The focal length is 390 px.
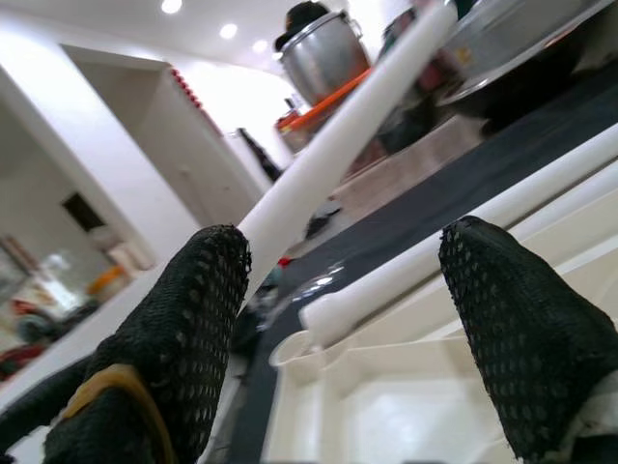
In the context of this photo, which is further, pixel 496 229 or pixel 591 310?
pixel 496 229

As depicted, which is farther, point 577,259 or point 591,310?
point 577,259

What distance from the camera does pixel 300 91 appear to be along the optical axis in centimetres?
136.1

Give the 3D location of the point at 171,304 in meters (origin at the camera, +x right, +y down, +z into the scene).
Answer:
(-0.024, 0.013, 0.066)

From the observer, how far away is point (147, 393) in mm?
61

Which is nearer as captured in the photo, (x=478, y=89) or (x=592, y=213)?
(x=592, y=213)

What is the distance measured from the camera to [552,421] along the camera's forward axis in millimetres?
61

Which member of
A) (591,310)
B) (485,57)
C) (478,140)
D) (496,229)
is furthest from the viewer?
(478,140)

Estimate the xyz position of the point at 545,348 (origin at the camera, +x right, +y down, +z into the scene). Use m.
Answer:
(0.036, 0.019, 0.061)

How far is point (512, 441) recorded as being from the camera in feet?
0.239

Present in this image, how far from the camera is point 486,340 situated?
0.079 meters

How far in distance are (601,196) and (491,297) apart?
1.051 feet

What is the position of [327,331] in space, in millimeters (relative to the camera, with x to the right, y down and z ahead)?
(15, 101, 386)

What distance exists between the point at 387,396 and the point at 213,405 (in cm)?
27.1

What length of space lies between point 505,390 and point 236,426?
43.6 cm

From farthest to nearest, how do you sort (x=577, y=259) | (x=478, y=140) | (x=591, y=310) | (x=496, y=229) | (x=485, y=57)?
1. (x=478, y=140)
2. (x=485, y=57)
3. (x=577, y=259)
4. (x=496, y=229)
5. (x=591, y=310)

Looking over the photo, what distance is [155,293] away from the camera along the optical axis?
69 mm

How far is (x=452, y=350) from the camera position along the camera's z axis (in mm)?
279

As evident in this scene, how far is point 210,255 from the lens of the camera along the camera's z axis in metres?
0.083

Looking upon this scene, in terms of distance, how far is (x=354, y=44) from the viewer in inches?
50.39

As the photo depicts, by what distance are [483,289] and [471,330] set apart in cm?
1.3

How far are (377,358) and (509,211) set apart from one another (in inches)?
7.26

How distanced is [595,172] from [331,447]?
33.3 centimetres
